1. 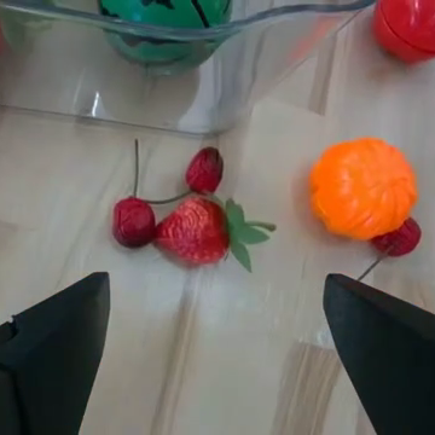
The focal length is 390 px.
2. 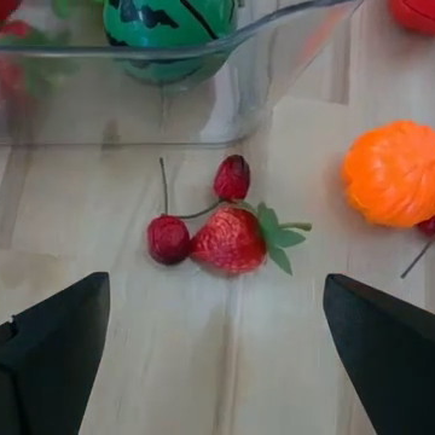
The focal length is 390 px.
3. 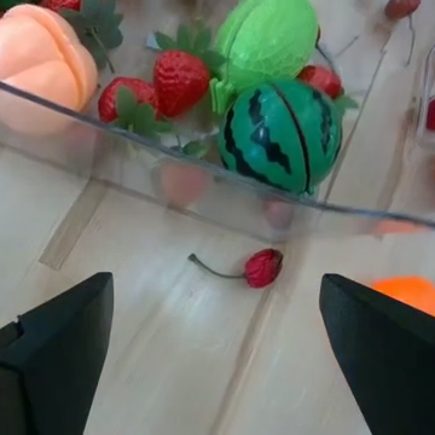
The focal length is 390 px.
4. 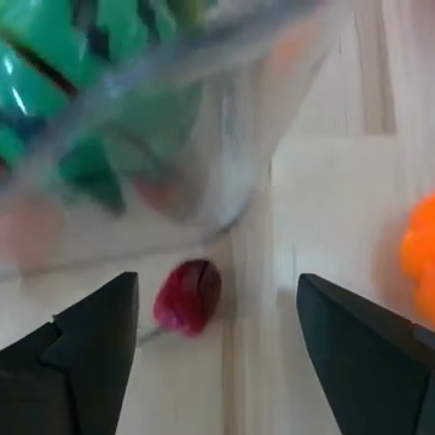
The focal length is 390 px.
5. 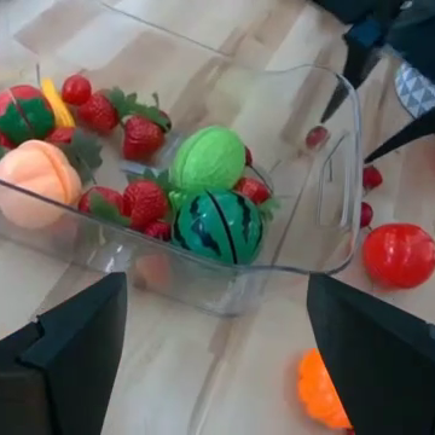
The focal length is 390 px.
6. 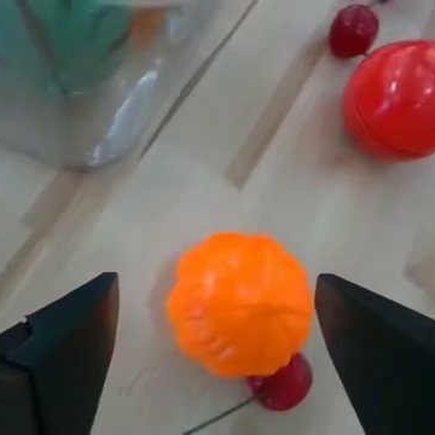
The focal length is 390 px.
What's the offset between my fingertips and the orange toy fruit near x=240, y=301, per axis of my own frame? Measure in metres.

0.008 to the right, 0.012 down, 0.013 forward

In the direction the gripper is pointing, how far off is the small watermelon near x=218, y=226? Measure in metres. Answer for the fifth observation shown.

0.127

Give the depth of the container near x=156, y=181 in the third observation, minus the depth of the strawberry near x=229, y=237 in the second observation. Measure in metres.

0.048

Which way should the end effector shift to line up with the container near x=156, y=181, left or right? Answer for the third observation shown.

left

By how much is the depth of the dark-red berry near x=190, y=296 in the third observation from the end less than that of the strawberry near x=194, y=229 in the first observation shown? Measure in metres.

0.055

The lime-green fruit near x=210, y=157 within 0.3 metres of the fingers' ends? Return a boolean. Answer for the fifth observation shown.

True

